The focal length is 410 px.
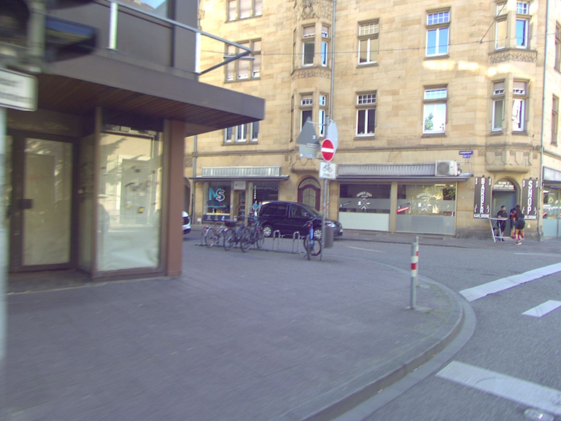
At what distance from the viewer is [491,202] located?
20.6m

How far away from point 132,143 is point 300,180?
18.0 m

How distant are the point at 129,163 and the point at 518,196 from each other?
20.5 meters

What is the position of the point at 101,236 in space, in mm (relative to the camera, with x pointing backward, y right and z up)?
(-6592, -2931, -406)

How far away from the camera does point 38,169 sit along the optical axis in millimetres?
6820

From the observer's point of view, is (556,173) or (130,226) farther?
(556,173)

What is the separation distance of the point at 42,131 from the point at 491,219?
20.1m

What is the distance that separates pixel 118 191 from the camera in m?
6.76

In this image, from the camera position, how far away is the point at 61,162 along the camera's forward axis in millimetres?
7036

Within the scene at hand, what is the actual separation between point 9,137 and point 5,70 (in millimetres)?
4768

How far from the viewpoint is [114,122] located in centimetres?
665

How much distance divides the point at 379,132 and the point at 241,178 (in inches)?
352

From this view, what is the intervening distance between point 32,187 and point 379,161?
18368mm

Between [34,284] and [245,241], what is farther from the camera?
[245,241]

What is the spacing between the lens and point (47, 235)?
694 cm

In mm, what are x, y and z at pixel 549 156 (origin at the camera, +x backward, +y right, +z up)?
(-21455, 14005, 2689)

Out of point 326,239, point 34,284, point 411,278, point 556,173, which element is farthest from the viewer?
point 556,173

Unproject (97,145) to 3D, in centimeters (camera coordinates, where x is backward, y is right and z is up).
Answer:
(-647, -293, 100)

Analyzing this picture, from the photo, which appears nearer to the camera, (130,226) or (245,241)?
(130,226)

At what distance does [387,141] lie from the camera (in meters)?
22.2

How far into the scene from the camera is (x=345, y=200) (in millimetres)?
23148

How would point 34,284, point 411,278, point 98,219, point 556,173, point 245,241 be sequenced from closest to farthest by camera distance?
1. point 34,284
2. point 98,219
3. point 411,278
4. point 245,241
5. point 556,173

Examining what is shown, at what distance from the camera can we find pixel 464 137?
20624 millimetres
